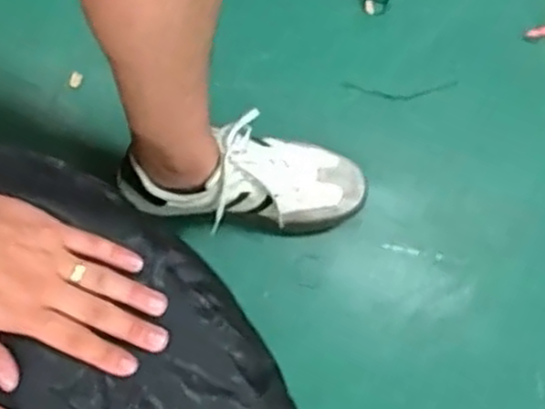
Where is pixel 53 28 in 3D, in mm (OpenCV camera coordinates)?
(-250, -200, 799)

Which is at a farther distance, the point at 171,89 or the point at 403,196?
the point at 403,196

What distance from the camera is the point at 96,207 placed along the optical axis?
579mm

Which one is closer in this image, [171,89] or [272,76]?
[171,89]

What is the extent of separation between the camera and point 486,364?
86.0cm

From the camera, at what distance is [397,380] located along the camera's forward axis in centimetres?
84.5

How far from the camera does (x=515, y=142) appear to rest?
0.911 metres

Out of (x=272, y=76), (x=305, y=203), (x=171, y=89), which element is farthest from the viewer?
(x=272, y=76)

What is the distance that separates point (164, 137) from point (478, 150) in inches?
15.79

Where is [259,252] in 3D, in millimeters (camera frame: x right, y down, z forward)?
(-18, 53, 832)

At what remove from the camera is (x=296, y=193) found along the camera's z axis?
2.508ft

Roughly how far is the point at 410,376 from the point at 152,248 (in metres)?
0.395

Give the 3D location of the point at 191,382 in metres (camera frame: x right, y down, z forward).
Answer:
(-0.061, 0.129, 0.541)

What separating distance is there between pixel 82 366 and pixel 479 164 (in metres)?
0.546

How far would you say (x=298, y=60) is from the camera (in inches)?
35.09

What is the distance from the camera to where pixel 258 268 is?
831 mm

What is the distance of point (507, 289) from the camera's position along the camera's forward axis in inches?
34.18

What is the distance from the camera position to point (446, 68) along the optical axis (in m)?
0.922

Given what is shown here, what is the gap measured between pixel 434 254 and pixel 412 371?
0.426 feet

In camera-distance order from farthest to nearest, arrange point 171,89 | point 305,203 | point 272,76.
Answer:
point 272,76 → point 305,203 → point 171,89

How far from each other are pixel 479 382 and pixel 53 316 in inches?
20.26

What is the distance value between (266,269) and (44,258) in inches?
13.55
